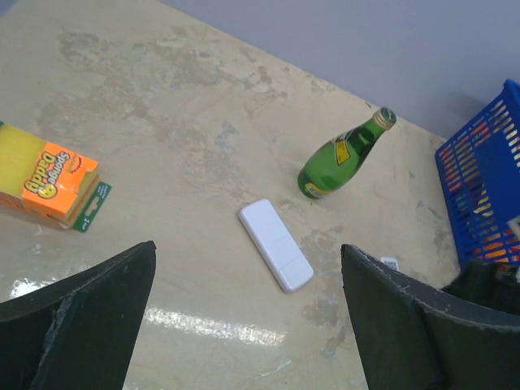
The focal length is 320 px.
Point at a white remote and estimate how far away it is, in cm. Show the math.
Pixel: (273, 240)
Opposite edges: (251, 204), (301, 285)
Span in the image = sqrt((301 - 251)^2 + (285 - 204)^2) = 95 px
Actual span: about 13.3 cm
Distance from the camera = focal length * actual span / span in the image = 320 * 13.3 / 95 = 44.8 cm
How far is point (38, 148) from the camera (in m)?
0.34
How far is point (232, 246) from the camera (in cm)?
43.3
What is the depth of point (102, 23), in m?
0.52
